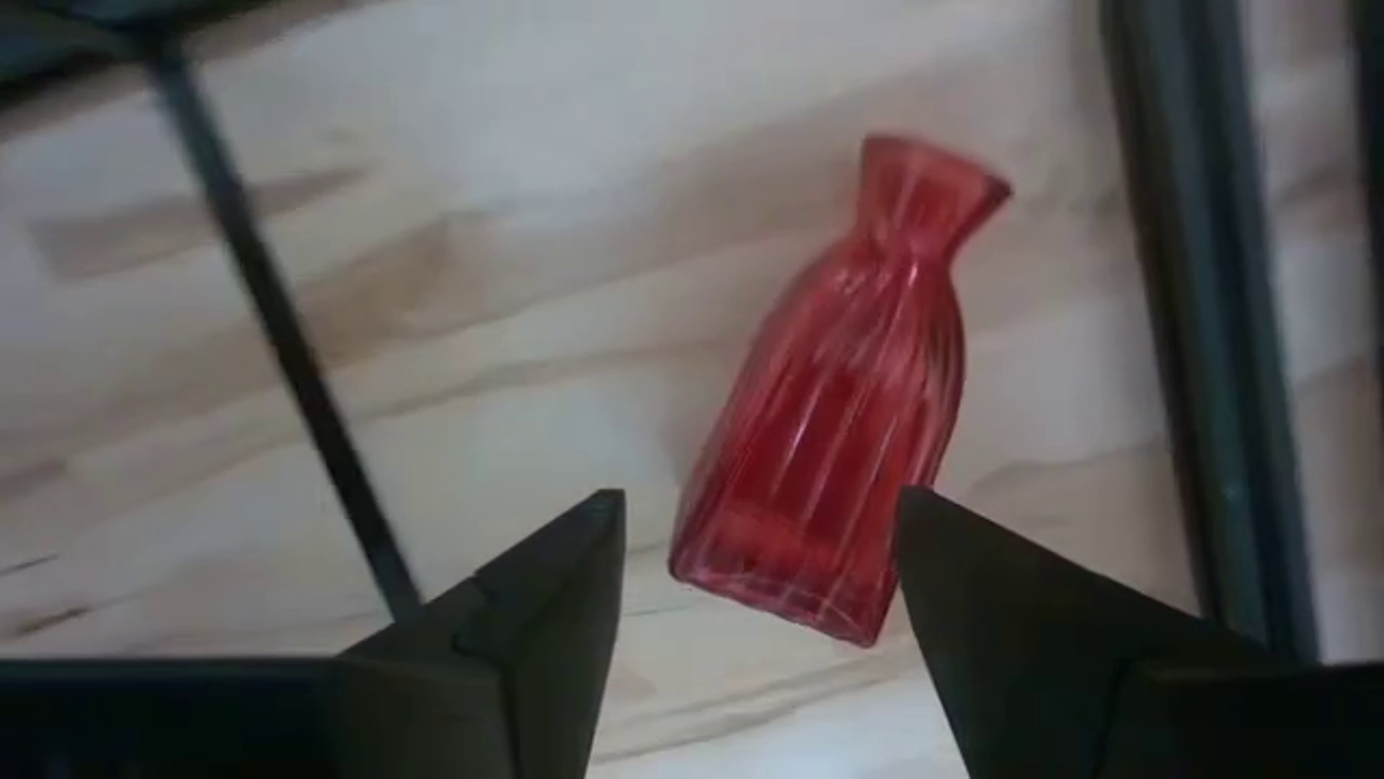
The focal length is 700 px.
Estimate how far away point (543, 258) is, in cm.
19.6
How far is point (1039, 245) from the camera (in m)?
0.187
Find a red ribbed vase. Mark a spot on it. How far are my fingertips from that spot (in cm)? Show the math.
Where the fingertips would meet: at (762, 512), depth ≈ 10.9 cm
Red ribbed vase: at (833, 423), depth ≈ 15.7 cm
Ahead = object depth - fingertip depth = 15.7 - 10.9 = 4.8 cm
Right of the fingertips ≈ 2.1 cm
Down from the fingertips ≈ -1.2 cm
Total distance = √(ahead² + right² + down²) = √(4.8² + 2.1² + (-1.2)²) = 5.4 cm
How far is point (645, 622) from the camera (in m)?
0.223
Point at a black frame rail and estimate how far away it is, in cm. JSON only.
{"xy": [1214, 325], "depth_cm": 17.4}
